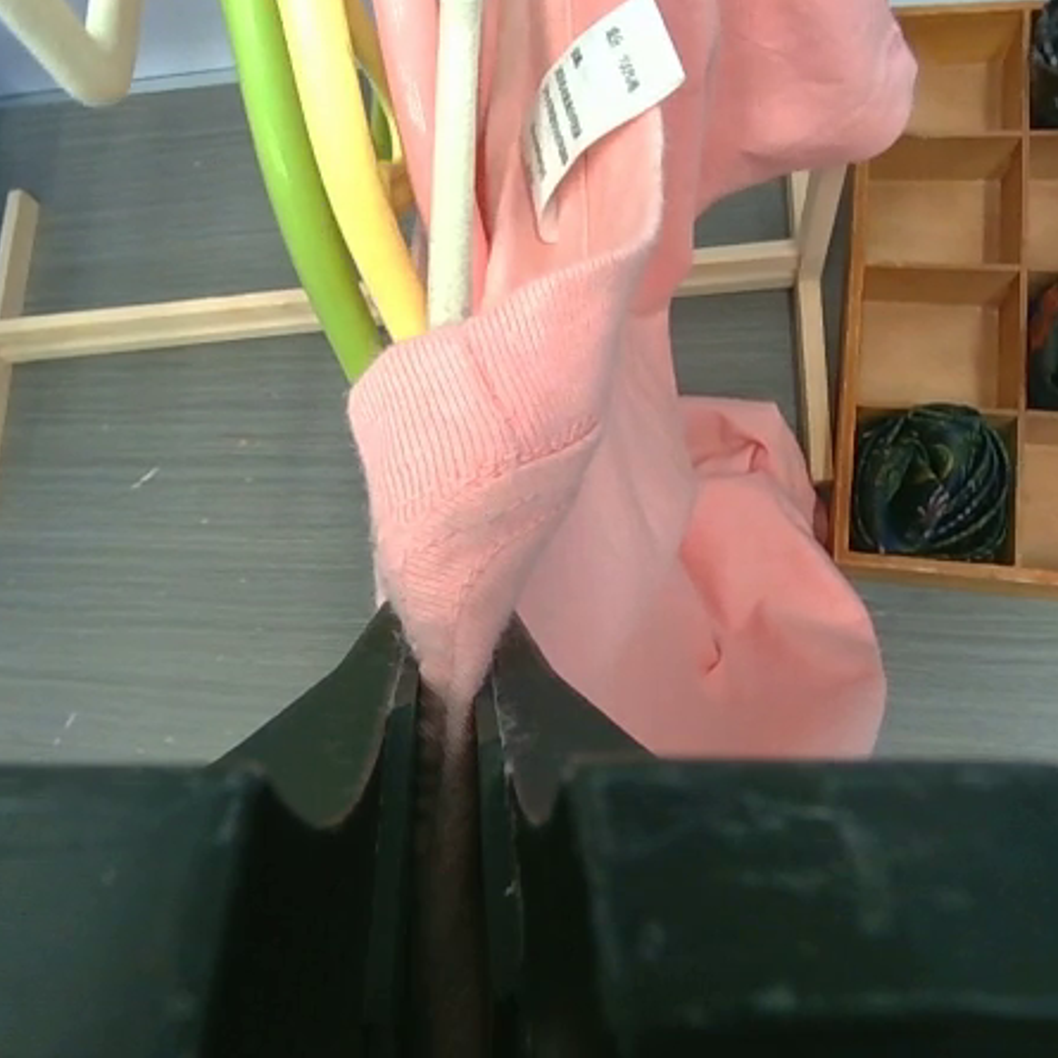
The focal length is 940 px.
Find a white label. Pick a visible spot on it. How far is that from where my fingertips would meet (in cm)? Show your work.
Where the fingertips would meet: at (446, 610), depth ≈ 14.9 cm
White label: at (619, 70), depth ≈ 14.0 cm
Ahead = object depth - fingertip depth = 14.0 - 14.9 = -0.9 cm
Right of the fingertips ≈ 2.6 cm
Down from the fingertips ≈ -8.2 cm
Total distance = √(ahead² + right² + down²) = √((-0.9)² + 2.6² + (-8.2)²) = 8.6 cm
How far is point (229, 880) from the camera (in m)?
0.037
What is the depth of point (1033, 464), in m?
0.517
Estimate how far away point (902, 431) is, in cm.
48.6
